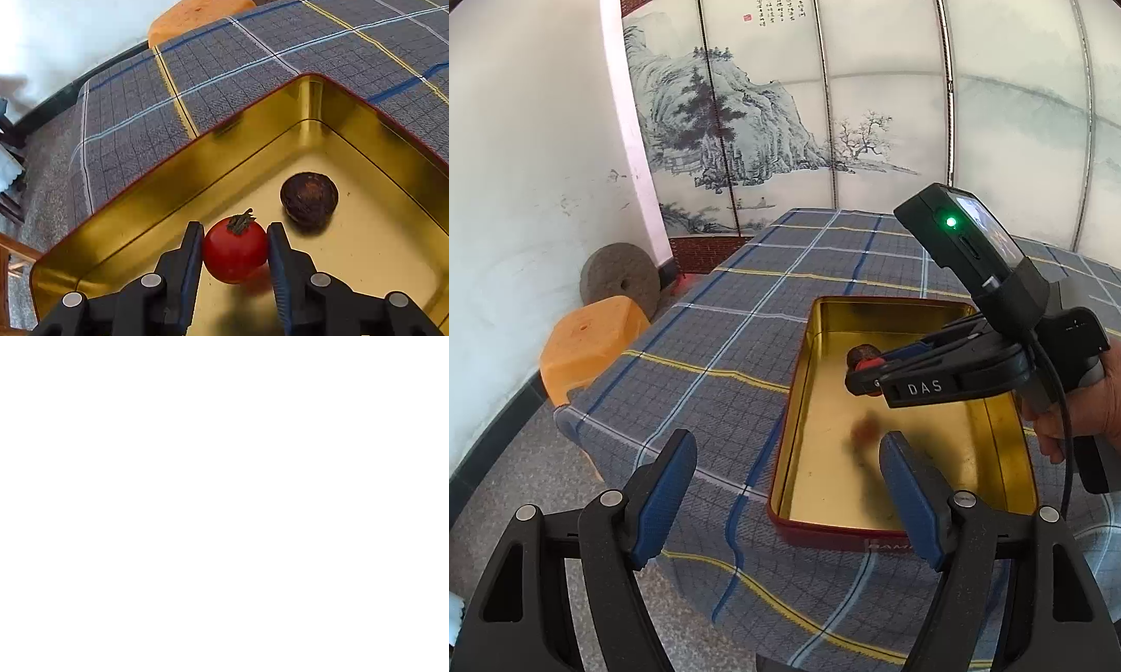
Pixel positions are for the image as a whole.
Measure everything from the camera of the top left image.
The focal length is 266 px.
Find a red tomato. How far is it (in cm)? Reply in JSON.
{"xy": [234, 251], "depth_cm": 10.4}
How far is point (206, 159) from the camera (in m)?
0.16
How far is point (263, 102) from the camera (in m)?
0.16
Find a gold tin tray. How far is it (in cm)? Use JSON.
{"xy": [399, 145], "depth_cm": 13.1}
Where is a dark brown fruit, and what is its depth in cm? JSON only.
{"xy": [308, 200], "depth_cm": 14.3}
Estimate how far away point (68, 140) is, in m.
1.28
